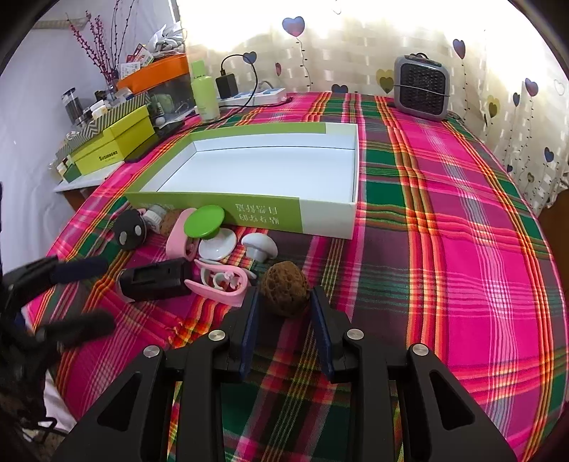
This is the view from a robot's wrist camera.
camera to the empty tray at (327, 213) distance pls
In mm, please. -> 144mm from the camera.
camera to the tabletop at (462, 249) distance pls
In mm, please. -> 133mm from the camera.
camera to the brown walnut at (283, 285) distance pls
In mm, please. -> 116mm from the camera.
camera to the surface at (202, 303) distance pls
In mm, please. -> 140mm from the camera.
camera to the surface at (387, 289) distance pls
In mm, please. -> 127mm from the camera.
